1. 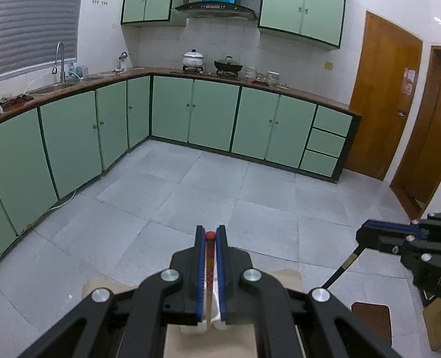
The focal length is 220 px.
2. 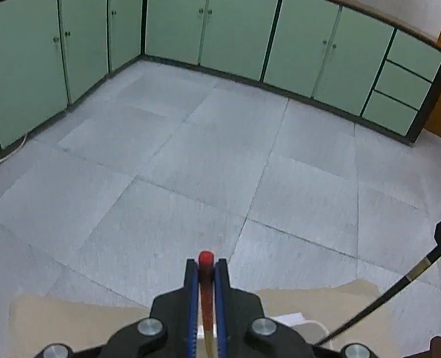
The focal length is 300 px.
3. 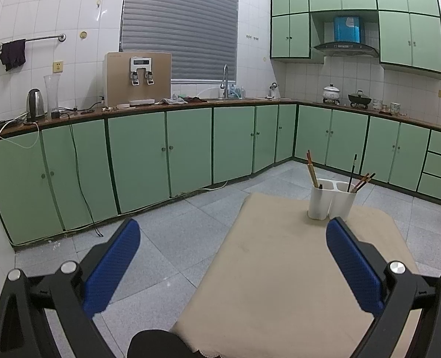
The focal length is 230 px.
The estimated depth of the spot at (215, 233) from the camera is 149 cm.
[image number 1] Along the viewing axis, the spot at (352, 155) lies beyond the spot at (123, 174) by 70 cm.
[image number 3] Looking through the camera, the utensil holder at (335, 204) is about 67 cm away.
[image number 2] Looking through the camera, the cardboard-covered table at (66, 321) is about 33 cm away.
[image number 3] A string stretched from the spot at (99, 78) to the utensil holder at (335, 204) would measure 189 cm.
